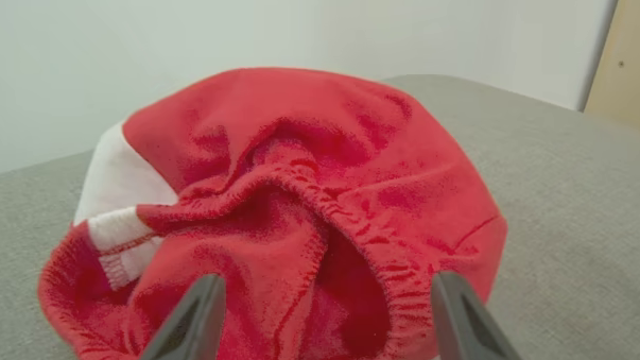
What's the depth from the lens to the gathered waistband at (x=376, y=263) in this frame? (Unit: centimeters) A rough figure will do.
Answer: 14 centimeters from the camera.
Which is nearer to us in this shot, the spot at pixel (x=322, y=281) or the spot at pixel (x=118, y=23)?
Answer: I'd say the spot at pixel (x=322, y=281).
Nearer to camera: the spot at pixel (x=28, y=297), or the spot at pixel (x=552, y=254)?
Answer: Closer: the spot at pixel (x=28, y=297)
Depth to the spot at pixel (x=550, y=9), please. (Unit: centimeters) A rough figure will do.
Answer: Estimated at 110 centimeters.
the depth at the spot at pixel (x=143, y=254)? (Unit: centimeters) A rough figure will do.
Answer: 18 centimeters or so.
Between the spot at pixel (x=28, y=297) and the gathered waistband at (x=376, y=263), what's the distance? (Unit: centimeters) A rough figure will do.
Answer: Estimated: 17 centimeters.
